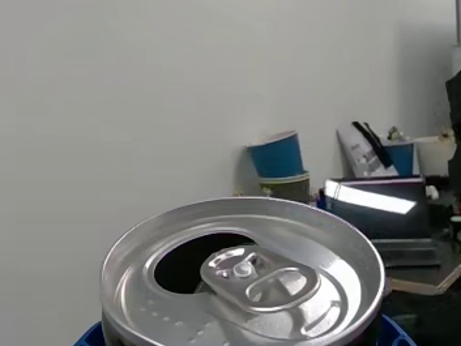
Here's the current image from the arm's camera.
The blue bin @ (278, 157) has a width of 0.18 m.
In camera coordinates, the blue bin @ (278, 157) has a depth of 1.93 m.
